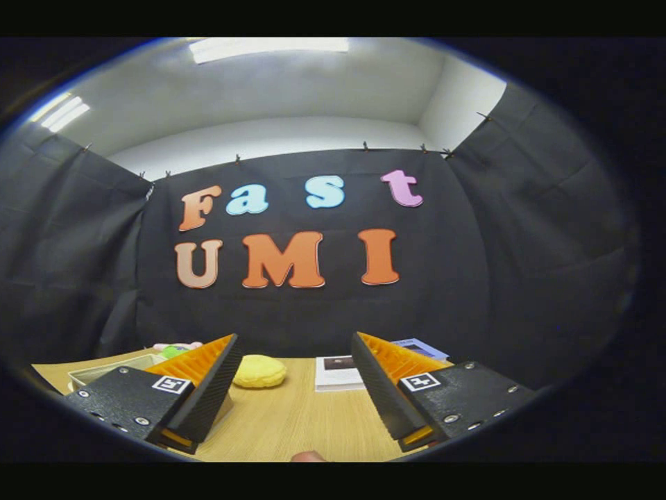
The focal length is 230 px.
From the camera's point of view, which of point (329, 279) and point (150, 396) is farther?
point (329, 279)

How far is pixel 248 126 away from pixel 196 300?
1.930 metres

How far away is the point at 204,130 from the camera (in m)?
1.717

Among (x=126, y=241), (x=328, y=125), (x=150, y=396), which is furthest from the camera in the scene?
(x=328, y=125)

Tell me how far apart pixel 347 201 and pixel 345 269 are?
1.157 ft

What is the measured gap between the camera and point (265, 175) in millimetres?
1036

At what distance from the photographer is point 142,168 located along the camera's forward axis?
147.0 cm

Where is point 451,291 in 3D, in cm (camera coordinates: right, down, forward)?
(53.1, 19.9, 89.7)

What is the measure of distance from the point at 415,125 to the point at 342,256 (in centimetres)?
248.2

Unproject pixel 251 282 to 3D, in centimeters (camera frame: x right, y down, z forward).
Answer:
(-32.7, 14.9, 86.6)

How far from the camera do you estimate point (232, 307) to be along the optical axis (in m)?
0.832

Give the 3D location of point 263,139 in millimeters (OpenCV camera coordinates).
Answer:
(-585, -1160, 1760)

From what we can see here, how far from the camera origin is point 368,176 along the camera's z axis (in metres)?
1.076

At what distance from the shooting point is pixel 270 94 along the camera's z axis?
159.6cm

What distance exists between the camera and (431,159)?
3.758ft

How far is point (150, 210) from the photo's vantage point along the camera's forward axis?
3.009 ft

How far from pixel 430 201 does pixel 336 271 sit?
25.12 inches

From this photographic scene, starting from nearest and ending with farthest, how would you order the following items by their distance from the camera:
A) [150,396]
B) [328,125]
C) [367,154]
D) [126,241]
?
[150,396] < [126,241] < [367,154] < [328,125]

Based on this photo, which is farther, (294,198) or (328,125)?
(328,125)

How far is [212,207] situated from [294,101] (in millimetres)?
1661

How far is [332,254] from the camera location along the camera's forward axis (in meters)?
0.924

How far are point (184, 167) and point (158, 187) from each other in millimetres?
773
